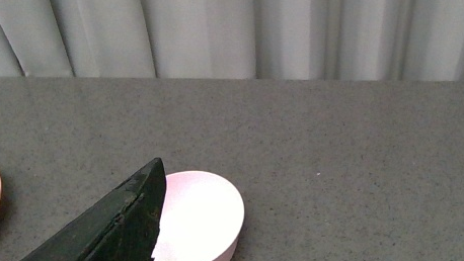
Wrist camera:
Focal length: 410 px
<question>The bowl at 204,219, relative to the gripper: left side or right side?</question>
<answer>The bowl at 204,219? left.</answer>
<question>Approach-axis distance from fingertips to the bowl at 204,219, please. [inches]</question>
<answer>9.0 inches or so.</answer>
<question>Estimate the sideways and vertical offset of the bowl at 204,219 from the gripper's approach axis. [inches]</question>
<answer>It's 4.0 inches to the left and 11.2 inches down.</answer>
